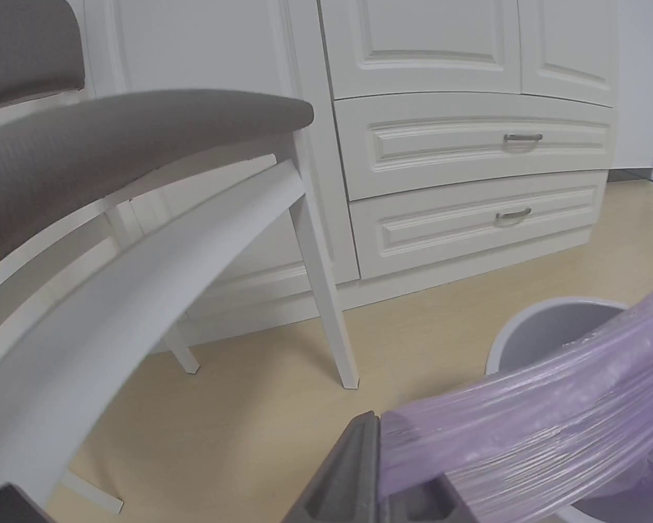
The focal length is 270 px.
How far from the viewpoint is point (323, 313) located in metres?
0.36

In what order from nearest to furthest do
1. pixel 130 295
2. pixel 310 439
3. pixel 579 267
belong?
pixel 130 295
pixel 310 439
pixel 579 267

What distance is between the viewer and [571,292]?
1.622 ft

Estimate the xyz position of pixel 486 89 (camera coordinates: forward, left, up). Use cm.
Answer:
(41.7, -29.8, 34.9)

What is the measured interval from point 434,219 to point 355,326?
29.7 cm

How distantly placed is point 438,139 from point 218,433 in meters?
0.68

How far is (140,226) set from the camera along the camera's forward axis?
48.2 cm

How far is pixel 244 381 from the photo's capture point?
20.49 inches

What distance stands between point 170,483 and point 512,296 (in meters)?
0.81

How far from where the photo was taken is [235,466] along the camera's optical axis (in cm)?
36.7

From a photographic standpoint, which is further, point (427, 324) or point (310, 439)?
point (427, 324)

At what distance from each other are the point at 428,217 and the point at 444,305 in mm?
209

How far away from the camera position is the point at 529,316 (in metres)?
0.20

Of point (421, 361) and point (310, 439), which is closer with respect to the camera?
point (310, 439)

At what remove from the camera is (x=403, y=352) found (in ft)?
1.63

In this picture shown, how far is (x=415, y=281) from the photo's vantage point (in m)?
0.63

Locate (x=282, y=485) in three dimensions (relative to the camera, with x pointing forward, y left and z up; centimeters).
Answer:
(32.8, 8.0, -33.0)

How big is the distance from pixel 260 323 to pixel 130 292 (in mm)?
557

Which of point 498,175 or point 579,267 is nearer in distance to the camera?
point 498,175

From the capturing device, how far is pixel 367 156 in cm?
46.8

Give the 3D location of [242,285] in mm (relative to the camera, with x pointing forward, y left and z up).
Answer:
(570, 179, -50)

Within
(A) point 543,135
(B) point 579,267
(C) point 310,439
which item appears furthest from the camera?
(B) point 579,267

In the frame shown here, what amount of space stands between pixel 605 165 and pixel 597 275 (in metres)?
0.33
